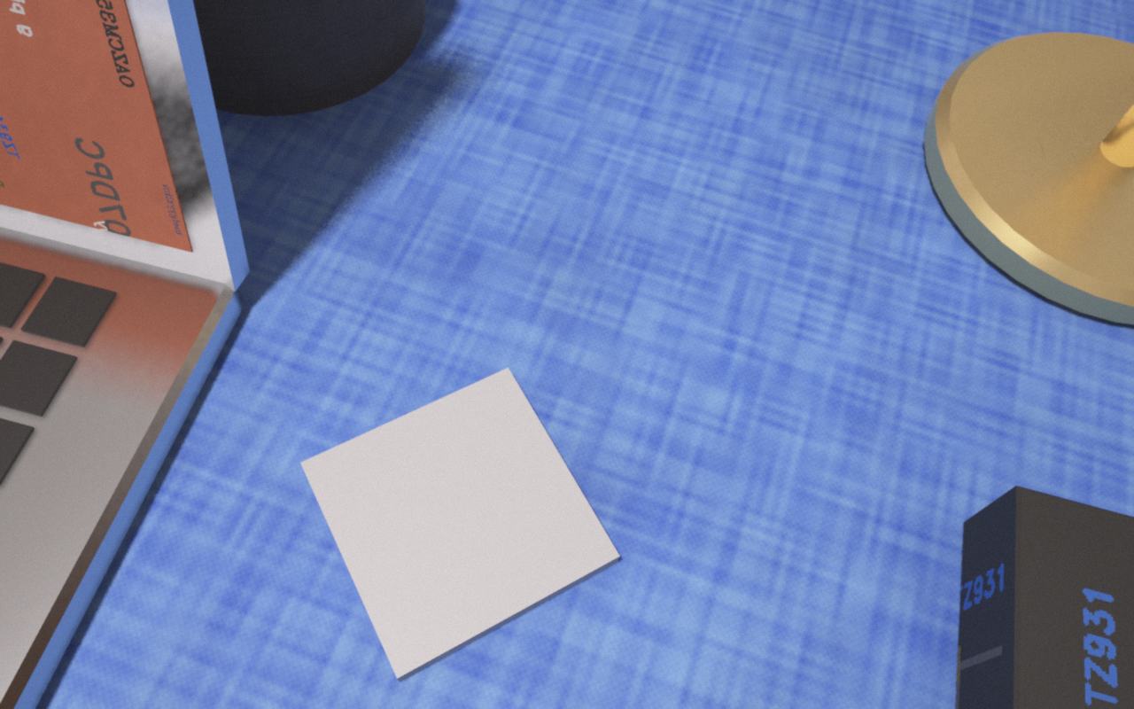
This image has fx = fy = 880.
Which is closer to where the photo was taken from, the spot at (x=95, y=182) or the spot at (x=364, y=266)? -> The spot at (x=95, y=182).
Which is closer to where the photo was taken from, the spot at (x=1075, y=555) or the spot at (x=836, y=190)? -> The spot at (x=1075, y=555).
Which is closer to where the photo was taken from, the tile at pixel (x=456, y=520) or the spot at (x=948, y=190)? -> The tile at pixel (x=456, y=520).
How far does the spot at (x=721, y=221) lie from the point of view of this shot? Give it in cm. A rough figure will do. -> About 26 cm.
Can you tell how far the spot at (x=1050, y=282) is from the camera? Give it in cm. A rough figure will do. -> About 24 cm.
